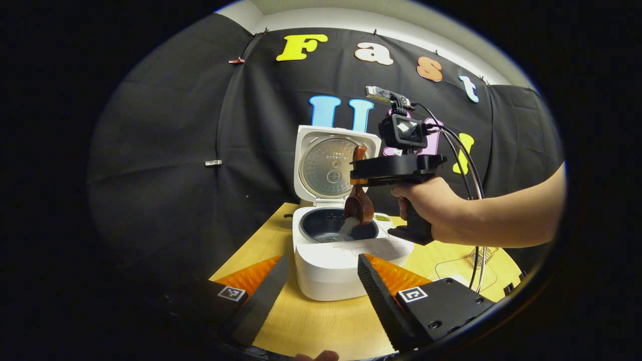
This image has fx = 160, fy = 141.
How far is the white rice cooker at <328, 263> located from the dark inner pot at <321, 228>?
Answer: Around 0.270 m, point to point.
Please tell me the depth of the white rice cooker at <328, 263> as seen from the camera.
Answer: Looks like 0.217 m.
Along the optical axis, what's the offset from pixel <400, 169> to pixel <299, 301>?
Answer: Roughly 0.082 m.
Distance of the dark inner pot at <321, 228> from the lens?
Answer: Close to 0.486 m.
